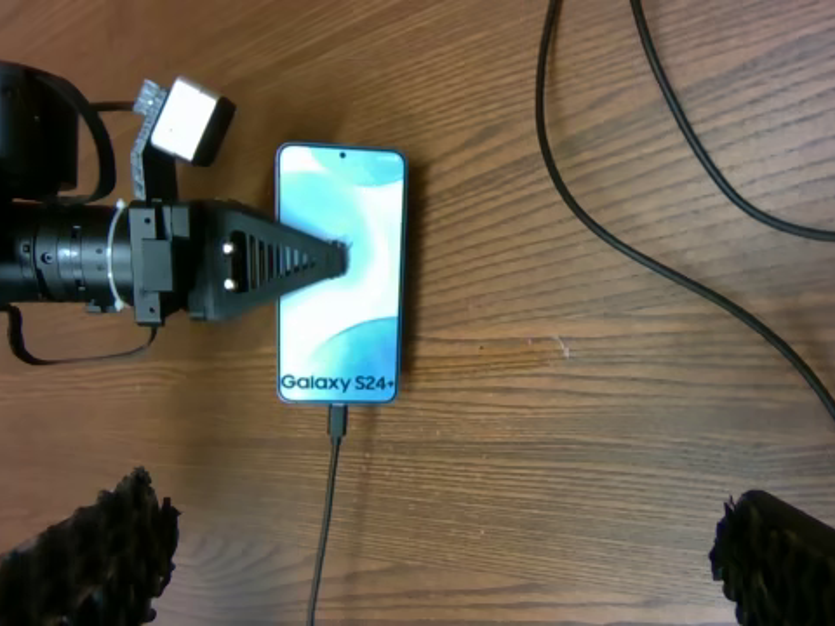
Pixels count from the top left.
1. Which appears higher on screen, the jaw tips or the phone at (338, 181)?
the phone at (338, 181)
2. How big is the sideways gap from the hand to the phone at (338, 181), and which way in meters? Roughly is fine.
left by 0.07 m
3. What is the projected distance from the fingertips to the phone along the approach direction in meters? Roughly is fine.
0.27 m
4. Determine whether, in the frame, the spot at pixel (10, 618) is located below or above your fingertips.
below
